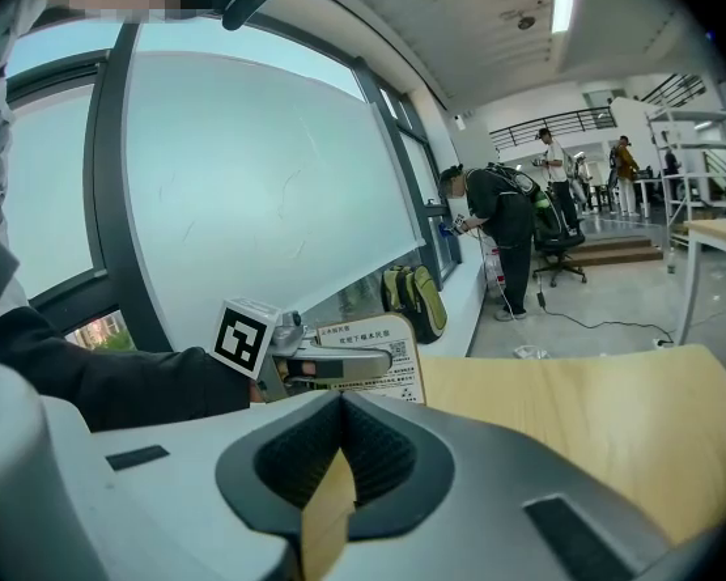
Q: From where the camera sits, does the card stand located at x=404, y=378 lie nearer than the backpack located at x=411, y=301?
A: Yes
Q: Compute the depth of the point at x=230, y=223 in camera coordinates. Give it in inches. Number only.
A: 21.1
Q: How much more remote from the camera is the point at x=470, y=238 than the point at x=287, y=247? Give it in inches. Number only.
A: 55.6
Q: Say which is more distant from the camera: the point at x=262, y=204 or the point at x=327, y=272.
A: point at x=327, y=272
